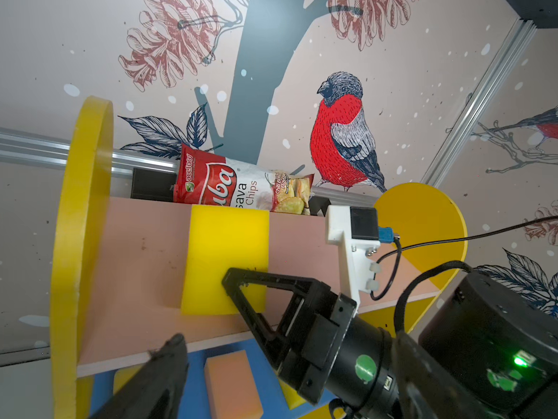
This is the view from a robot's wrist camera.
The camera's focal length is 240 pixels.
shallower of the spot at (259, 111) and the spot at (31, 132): The spot at (31, 132)
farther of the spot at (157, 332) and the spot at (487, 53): The spot at (487, 53)
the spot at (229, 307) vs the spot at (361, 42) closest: The spot at (229, 307)
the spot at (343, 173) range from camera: 642 mm
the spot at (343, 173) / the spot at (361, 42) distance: 279 mm
